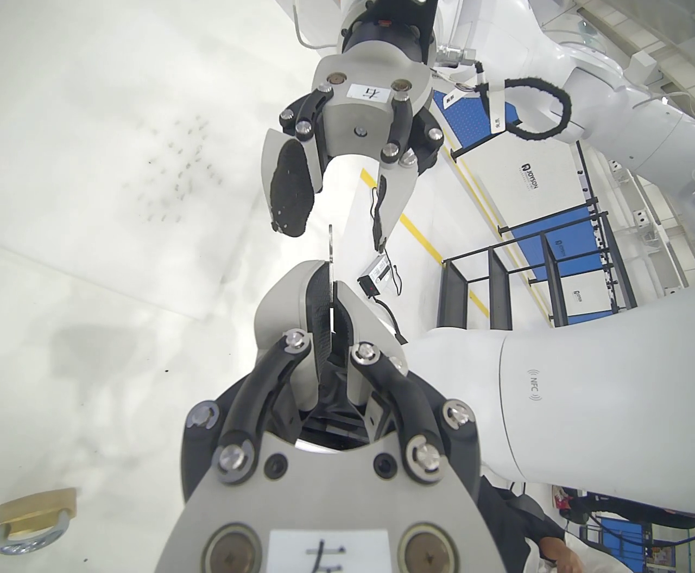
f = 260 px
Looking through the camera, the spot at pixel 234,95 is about 32.6 cm away.
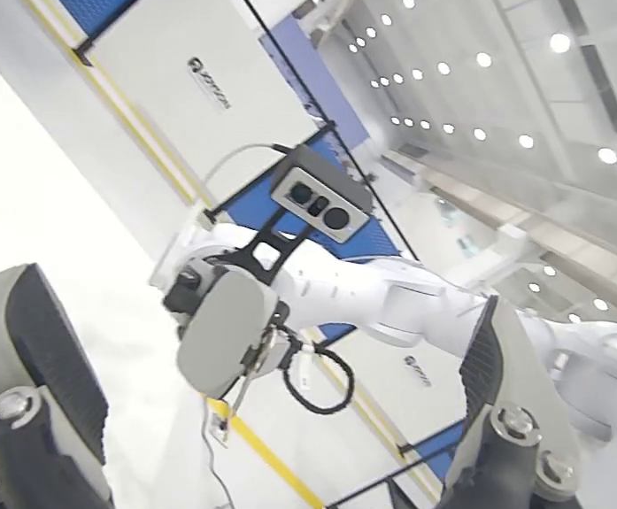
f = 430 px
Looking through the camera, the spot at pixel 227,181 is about 319.6 cm away.
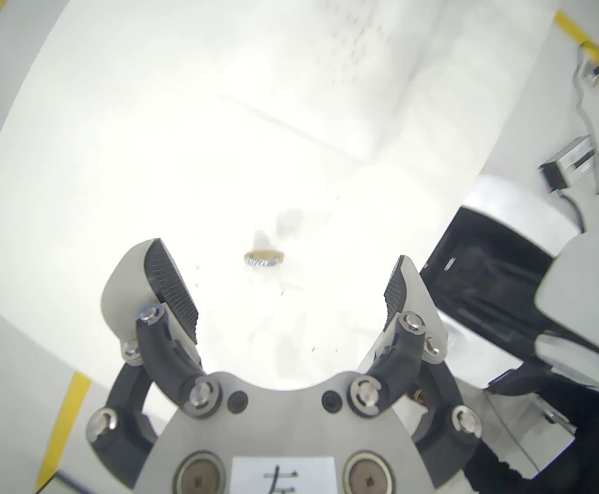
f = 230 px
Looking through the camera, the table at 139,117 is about 26.4 cm away.
